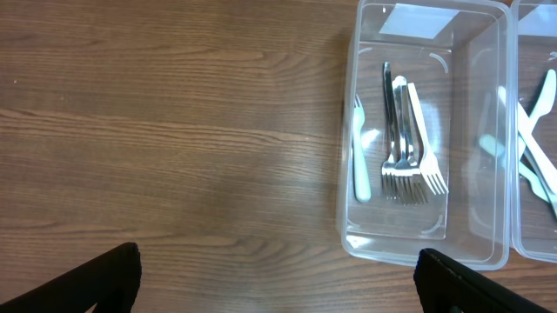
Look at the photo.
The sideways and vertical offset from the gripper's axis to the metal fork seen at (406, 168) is 183 mm to the right and 121 mm down.
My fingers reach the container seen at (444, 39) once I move 241 mm to the right, 47 mm up and 375 mm forward.
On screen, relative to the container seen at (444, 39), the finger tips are lower.
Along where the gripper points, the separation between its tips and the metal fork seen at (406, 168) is 288 mm.
